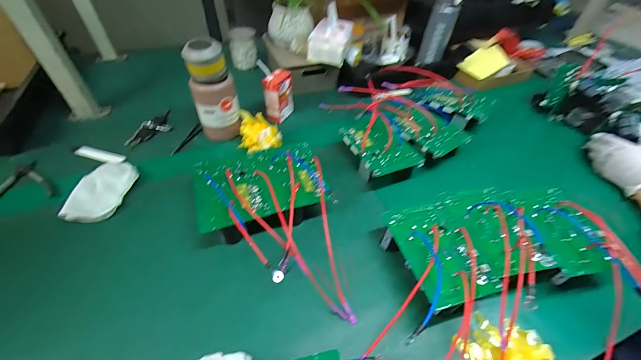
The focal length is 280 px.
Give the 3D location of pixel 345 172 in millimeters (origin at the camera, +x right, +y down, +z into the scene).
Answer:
(52, -16, 585)

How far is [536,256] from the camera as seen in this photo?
0.413 m

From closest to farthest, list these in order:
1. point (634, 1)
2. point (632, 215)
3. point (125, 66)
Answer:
point (632, 215)
point (125, 66)
point (634, 1)

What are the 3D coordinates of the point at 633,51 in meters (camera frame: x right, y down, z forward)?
(1.142, -0.468, 1.032)

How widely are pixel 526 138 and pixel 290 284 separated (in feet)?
2.150

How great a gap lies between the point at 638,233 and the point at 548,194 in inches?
7.11

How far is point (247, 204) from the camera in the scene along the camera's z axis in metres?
0.455

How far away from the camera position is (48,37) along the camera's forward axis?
592 mm

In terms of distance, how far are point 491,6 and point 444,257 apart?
1005mm

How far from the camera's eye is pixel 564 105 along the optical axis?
71.8 cm

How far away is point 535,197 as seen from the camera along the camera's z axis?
1.604ft

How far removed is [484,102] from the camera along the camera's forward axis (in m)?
0.701

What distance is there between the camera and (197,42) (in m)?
0.525

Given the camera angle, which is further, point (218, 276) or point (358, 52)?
point (358, 52)

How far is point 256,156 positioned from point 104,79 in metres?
0.613

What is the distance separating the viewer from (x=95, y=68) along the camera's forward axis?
854mm

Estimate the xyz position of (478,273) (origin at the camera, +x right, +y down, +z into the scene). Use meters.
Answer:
(0.216, 0.128, 0.387)

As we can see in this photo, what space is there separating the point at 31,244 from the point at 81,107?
32.4 centimetres

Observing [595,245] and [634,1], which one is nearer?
[595,245]

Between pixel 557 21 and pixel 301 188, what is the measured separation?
1388 mm

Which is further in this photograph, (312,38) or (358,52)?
(358,52)

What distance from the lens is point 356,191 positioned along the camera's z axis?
0.558 metres

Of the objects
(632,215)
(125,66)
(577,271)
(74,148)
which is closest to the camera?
(577,271)
